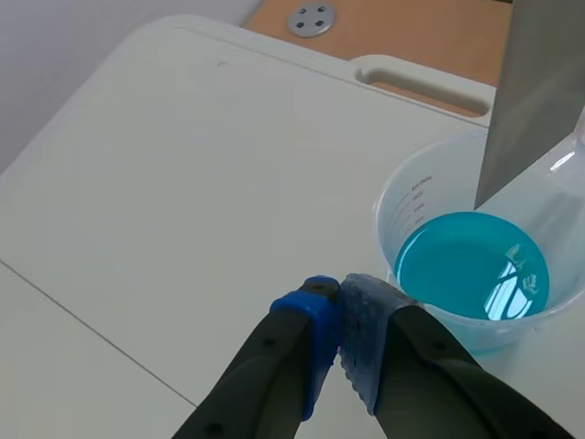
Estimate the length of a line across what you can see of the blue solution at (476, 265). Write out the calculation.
Real size ~ 7.9 cm
Endpoints: (405, 241), (549, 290)
Apparent size = sqrt((549 - 405)**2 + (290 - 241)**2) = 152 px
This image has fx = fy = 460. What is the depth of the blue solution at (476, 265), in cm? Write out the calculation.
Distance from the camera = focal length * real size / apparent size = 460 * 7.9 / 152 = 23.9 cm
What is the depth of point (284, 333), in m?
0.098
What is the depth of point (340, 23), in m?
0.759
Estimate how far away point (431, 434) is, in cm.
8.7
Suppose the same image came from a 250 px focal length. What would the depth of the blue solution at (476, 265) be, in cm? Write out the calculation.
Distance from the camera = focal length * real size / apparent size = 250 * 7.9 / 152 = 13.0 cm
